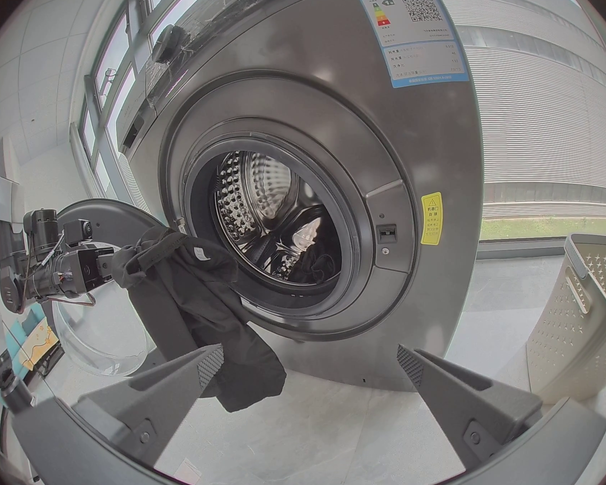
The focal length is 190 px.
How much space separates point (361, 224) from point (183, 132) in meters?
0.275

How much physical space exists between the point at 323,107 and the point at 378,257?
168 mm

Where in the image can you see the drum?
[268,215]

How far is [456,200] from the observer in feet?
0.454

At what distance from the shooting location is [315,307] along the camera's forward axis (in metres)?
0.310

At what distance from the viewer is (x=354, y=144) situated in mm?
158

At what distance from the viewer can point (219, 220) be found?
380mm

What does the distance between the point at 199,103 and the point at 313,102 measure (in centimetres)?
15.2

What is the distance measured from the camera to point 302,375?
498 millimetres

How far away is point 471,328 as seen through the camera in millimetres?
424

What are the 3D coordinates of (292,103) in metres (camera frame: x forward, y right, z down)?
(0.156, -0.011, -0.135)

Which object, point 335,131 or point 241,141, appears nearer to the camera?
point 335,131

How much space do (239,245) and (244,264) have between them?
47mm

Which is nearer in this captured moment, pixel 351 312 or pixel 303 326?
pixel 351 312

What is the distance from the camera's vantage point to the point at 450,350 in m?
0.400

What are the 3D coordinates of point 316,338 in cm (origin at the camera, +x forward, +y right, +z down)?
(35.2, 2.8, 19.7)

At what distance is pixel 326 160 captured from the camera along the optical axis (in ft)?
0.589

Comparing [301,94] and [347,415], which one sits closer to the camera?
[301,94]
